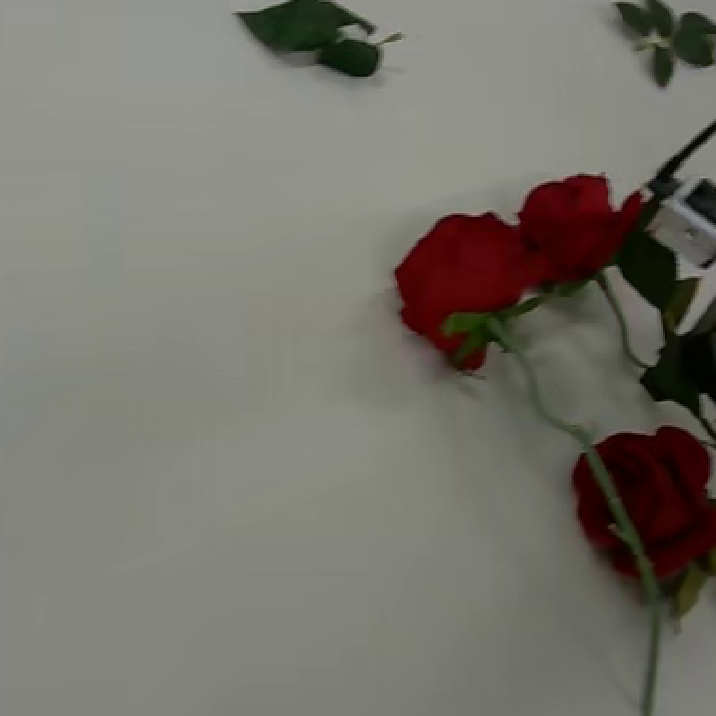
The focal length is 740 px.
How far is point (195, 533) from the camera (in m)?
0.372
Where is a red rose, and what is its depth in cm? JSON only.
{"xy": [577, 227], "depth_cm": 45.0}
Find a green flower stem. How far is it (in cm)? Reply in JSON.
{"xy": [497, 327], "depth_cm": 42.7}
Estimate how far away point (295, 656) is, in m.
0.365
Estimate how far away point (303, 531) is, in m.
0.391
